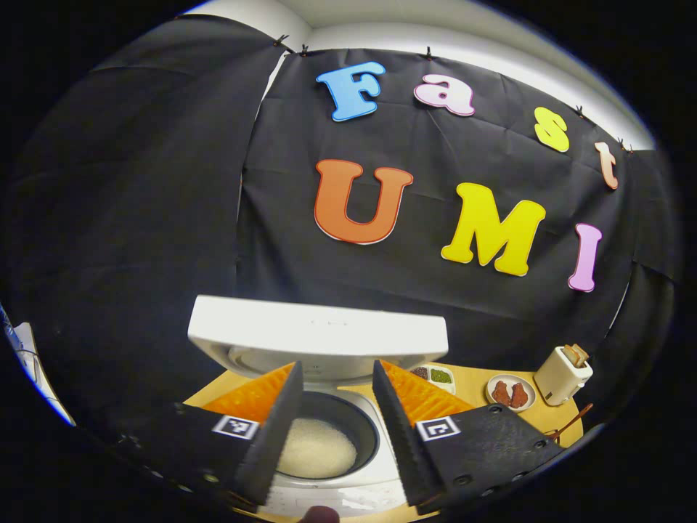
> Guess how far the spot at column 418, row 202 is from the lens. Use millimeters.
Roughly 660 millimeters.
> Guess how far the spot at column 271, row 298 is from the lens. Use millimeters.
Roughly 784 millimeters.
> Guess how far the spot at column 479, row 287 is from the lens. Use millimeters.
Roughly 656 millimeters.
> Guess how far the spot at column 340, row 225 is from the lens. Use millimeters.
Roughly 713 millimeters.
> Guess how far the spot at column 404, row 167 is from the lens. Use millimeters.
Roughly 652 millimeters.
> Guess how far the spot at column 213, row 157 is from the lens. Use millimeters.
Roughly 565 millimeters.
